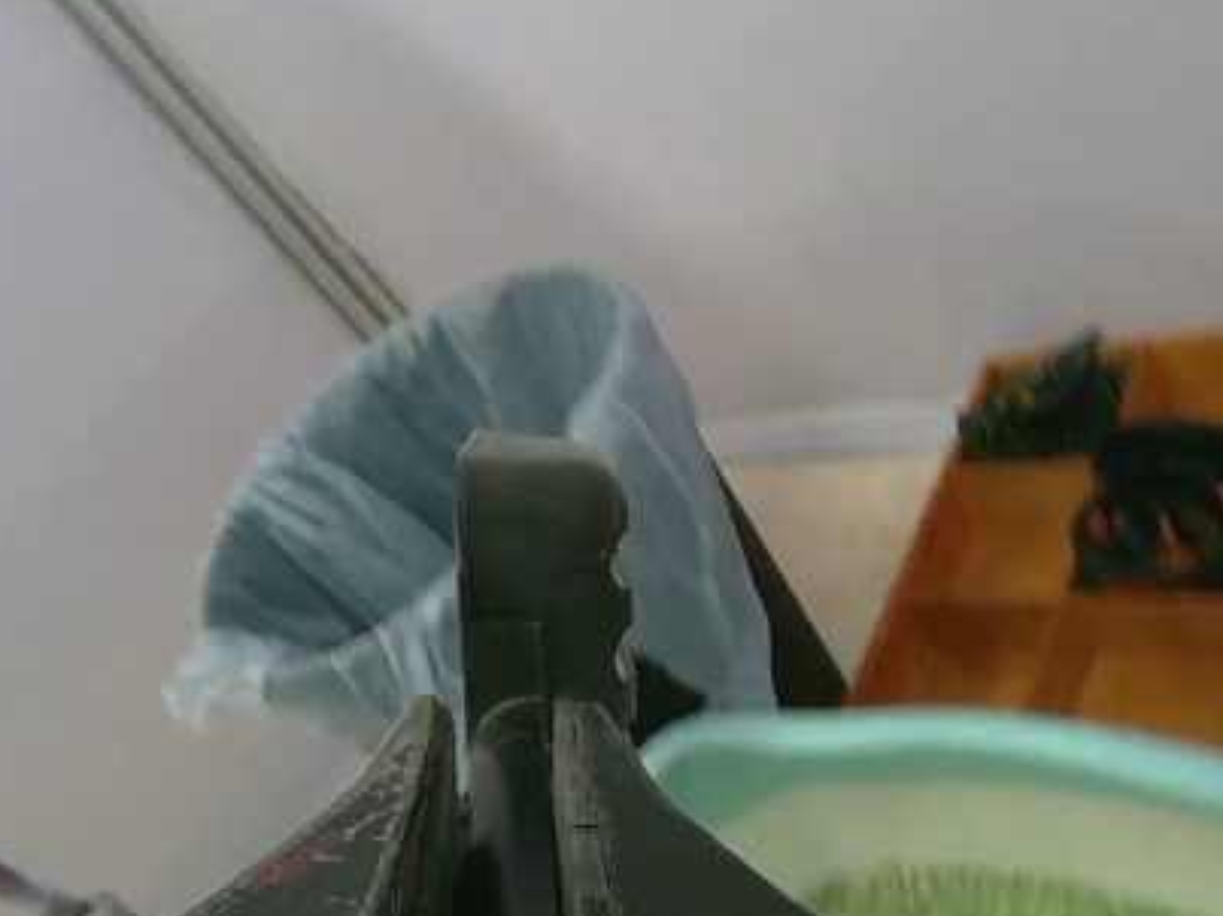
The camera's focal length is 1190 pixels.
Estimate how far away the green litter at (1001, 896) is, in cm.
49.2
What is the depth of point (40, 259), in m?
0.758
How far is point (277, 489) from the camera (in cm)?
58.1
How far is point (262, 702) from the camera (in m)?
0.448
